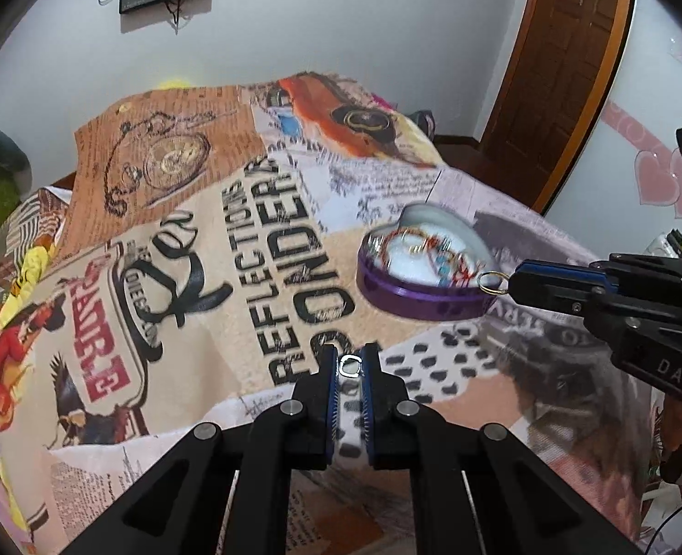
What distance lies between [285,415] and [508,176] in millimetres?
2133

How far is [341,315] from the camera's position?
0.595 feet

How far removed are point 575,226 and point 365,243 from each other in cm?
120.5

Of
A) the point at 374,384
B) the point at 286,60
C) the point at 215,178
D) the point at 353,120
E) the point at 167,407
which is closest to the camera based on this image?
the point at 374,384

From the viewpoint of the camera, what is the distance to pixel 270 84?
2.032 feet

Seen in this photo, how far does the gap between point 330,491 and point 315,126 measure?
588mm

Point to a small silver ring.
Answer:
(350, 366)

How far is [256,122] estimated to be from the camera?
43.7 cm

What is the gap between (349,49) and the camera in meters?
1.083

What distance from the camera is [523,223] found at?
0.834ft

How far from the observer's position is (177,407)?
13.6 centimetres

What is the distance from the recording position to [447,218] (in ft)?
0.707

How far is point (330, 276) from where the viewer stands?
0.201 meters

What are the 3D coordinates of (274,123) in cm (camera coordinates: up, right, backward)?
(28.2, -12.4, -45.4)

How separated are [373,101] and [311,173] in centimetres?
50.3

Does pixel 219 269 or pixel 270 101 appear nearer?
pixel 219 269

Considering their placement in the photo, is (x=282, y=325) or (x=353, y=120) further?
(x=353, y=120)

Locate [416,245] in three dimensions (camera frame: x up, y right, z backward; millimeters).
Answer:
(23, 54, -198)
